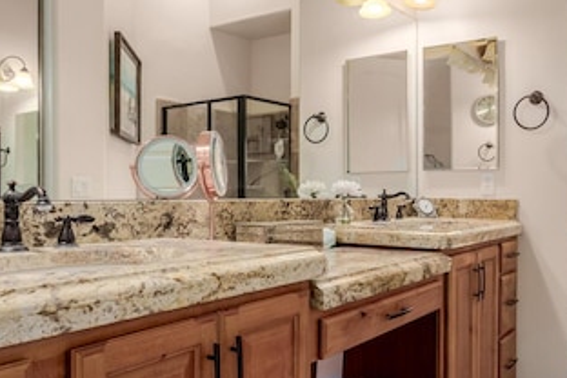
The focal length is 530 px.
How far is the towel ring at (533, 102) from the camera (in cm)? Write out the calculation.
Edges: (533, 90), (533, 131)
True span ≈ 21.0 cm
Span in the image = 131 - 90 = 41 px
Depth = focal length × true span / span in the image = 530 × 21.0 / 41 = 271.5 cm
